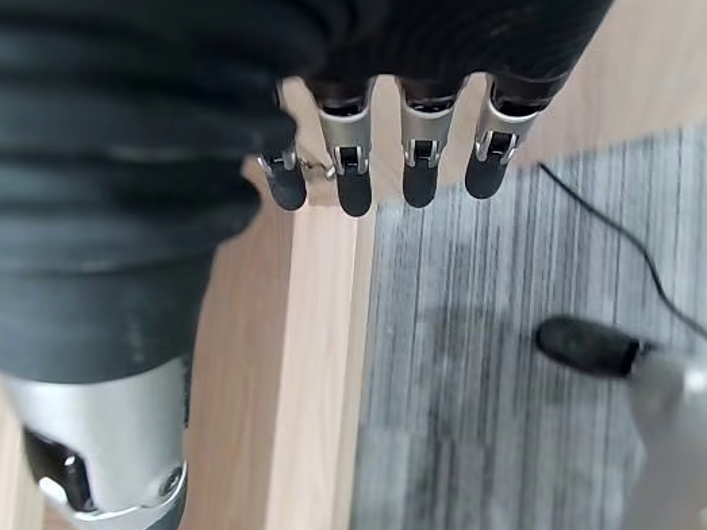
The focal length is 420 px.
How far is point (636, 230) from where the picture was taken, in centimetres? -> about 55.9cm
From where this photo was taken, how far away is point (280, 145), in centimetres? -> about 6.2cm
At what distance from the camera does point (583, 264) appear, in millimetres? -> about 574mm
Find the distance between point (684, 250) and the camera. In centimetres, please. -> about 53.7cm
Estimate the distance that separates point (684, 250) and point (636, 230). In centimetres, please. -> about 5.7cm
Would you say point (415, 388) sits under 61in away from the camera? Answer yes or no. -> yes
